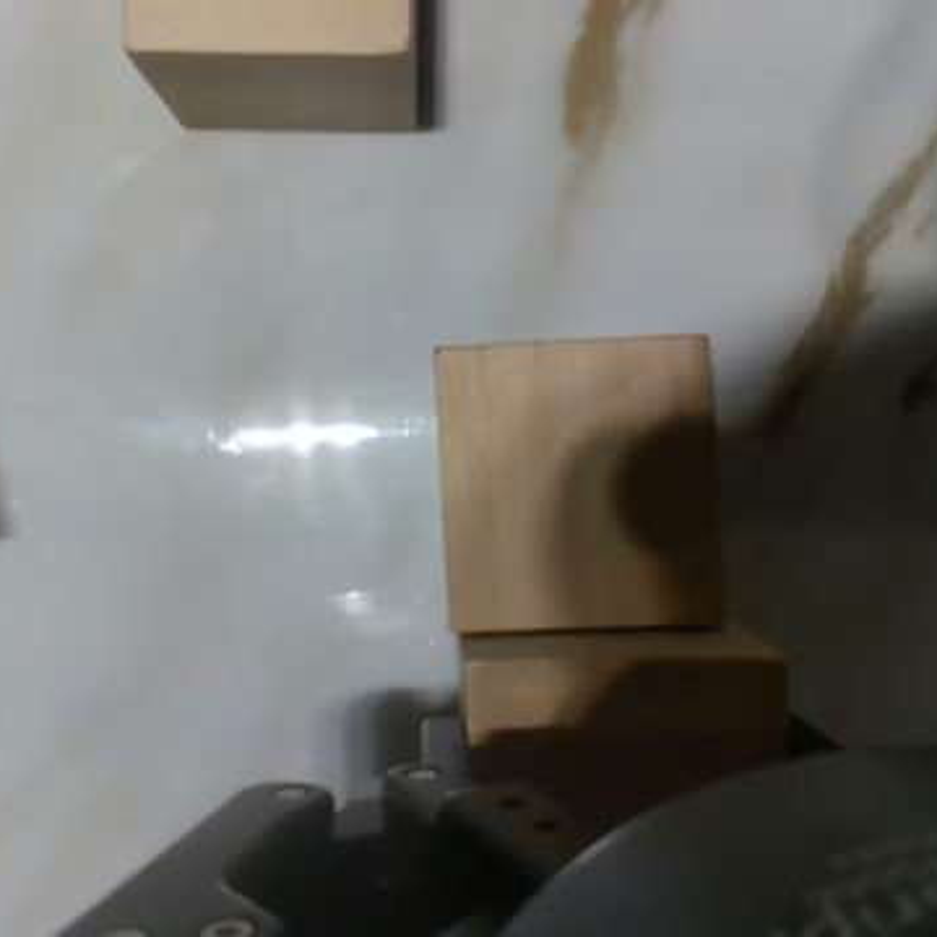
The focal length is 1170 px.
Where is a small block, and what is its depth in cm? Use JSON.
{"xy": [576, 417], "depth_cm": 20.2}
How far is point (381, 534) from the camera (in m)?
0.252
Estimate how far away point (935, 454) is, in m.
0.249
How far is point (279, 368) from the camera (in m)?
0.253
